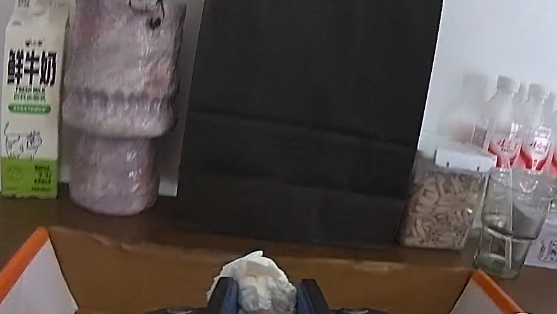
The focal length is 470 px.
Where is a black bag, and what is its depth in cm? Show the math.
Position in the image: (303, 105)
Endpoints: (192, 75), (424, 116)
Size in the image = sqrt((424 - 192)^2 + (116 - 75)^2) = 236 px
Physical size: about 25.4 cm
Distance from the camera = focal length * physical size / size in the image = 470 * 25.4 / 236 = 50.6 cm
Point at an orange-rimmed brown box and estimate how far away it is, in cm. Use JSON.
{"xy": [188, 275], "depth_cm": 32.5}
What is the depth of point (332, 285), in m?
0.34
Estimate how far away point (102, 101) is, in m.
0.47
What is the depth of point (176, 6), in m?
0.48
